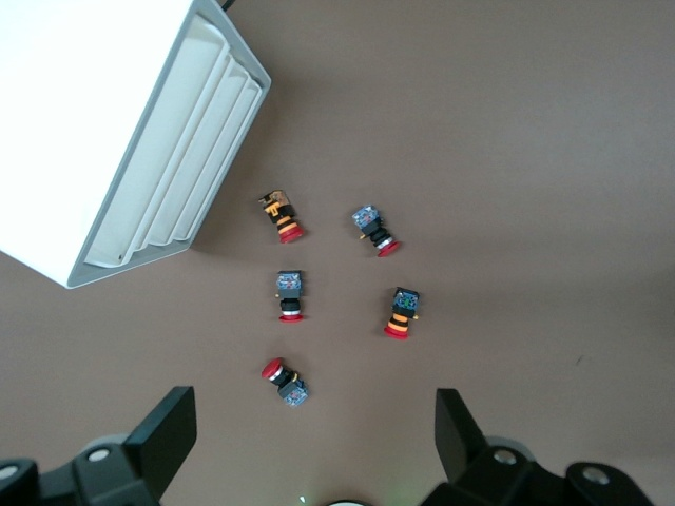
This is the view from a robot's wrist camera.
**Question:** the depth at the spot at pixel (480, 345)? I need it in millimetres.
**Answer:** 657 millimetres.

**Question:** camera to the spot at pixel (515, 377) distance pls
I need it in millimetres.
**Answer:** 664 millimetres.

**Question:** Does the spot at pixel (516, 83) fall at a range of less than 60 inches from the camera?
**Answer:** Yes.

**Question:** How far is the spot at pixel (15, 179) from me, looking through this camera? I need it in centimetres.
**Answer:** 34.2 centimetres.

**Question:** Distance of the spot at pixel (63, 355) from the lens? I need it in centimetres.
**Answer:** 67.8 centimetres.

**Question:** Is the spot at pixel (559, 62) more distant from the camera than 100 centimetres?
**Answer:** No.

